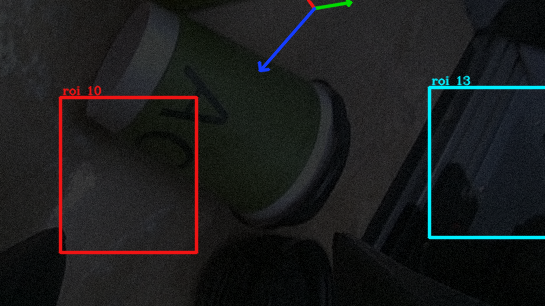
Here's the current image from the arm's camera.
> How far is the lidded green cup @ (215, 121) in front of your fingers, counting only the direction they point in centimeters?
approx. 7.0 cm
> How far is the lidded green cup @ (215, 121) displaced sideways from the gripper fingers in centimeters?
right 0.6 cm
